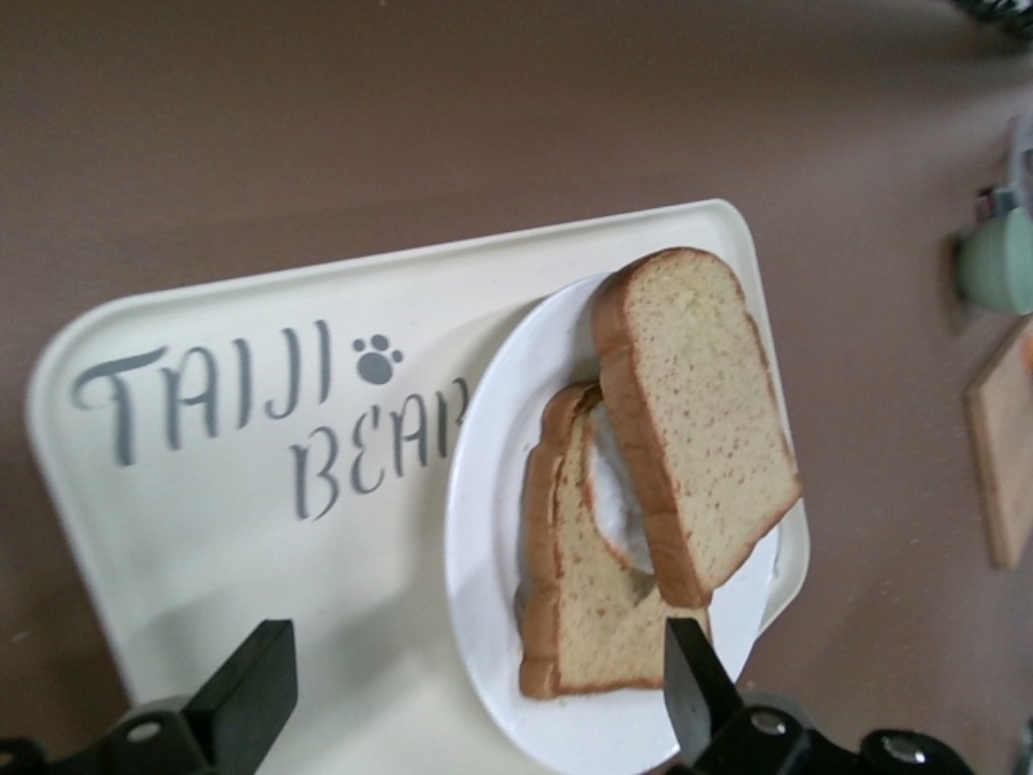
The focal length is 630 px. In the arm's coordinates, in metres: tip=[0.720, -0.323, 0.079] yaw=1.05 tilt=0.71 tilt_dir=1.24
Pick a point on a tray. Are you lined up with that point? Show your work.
Tray: pixel (242, 436)
Going straight down, the gripper lands at: (349, 575)
Error right in the image: about -0.037 m
Error up in the image: about 0.052 m
Image right, in the arm's axes = (cos(yaw), sin(yaw)) = (cos(1.05), sin(1.05)) = (0.498, 0.867)
Image up, in the arm's axes = (-sin(yaw), cos(yaw)) = (-0.867, 0.498)
Move = error right * image right + error up * image up = -0.037 * (0.498, 0.867) + 0.052 * (-0.867, 0.498) = (-0.064, -0.006) m
Target = tip + move = (0.720, -0.323) + (-0.064, -0.006) = (0.656, -0.329) m
Length of the move = sqrt((-0.064)^2 + (-0.006)^2) = 0.064 m
Lined up (within 0.02 m)? 0.064 >= 0.02, so no
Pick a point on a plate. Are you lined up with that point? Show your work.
Plate: pixel (615, 733)
Going straight down, the gripper lands at: (349, 575)
Error right in the image: about 0.117 m
Error up in the image: about -0.088 m
Image right, in the arm's axes = (cos(yaw), sin(yaw)) = (cos(1.05), sin(1.05)) = (0.498, 0.867)
Image up, in the arm's axes = (-sin(yaw), cos(yaw)) = (-0.867, 0.498)
Move = error right * image right + error up * image up = 0.117 * (0.498, 0.867) + (-0.088) * (-0.867, 0.498) = (0.135, 0.058) m
Target = tip + move = (0.720, -0.323) + (0.135, 0.058) = (0.855, -0.265) m
Length of the move = sqrt(0.135^2 + 0.058^2) = 0.147 m
Lined up (within 0.02 m)? 0.147 >= 0.02, so no
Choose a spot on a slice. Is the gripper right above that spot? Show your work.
Slice: pixel (686, 375)
Going straight down, the gripper lands at: (349, 575)
Error right in the image: about 0.126 m
Error up in the image: about 0.072 m
Image right, in the arm's axes = (cos(yaw), sin(yaw)) = (cos(1.05), sin(1.05)) = (0.498, 0.867)
Image up, in the arm's axes = (-sin(yaw), cos(yaw)) = (-0.867, 0.498)
Move = error right * image right + error up * image up = 0.126 * (0.498, 0.867) + 0.072 * (-0.867, 0.498) = (0.000, 0.145) m
Target = tip + move = (0.720, -0.323) + (0.000, 0.145) = (0.720, -0.178) m
Length of the move = sqrt(0.000^2 + 0.145^2) = 0.145 m
Lined up (within 0.02 m)? 0.145 >= 0.02, so no
